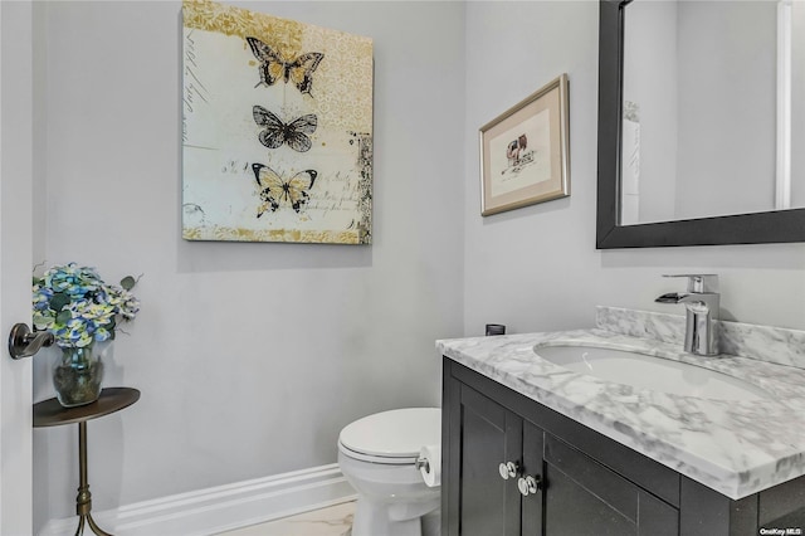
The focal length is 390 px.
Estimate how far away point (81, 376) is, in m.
1.201
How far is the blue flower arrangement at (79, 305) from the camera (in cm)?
116.9
